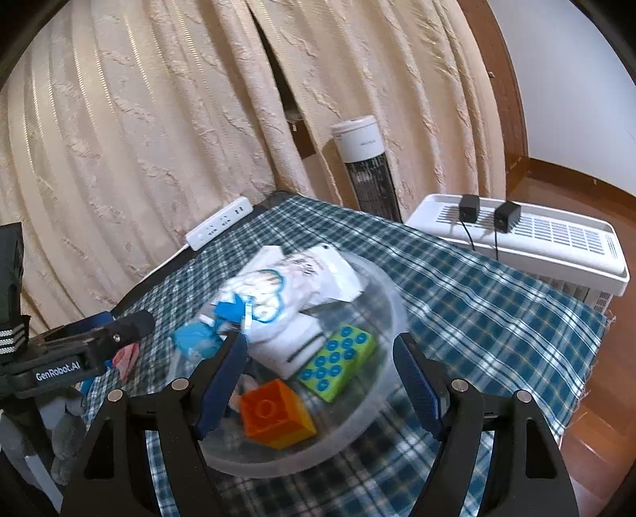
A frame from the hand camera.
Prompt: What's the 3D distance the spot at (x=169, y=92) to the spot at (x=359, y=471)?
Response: Approximately 71.8 centimeters.

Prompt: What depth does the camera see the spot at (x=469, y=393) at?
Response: Approximately 6.4 centimeters.

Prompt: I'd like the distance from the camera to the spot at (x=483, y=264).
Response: Approximately 19.4 centimeters.

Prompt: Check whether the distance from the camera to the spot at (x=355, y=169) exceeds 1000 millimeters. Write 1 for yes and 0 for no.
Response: 0

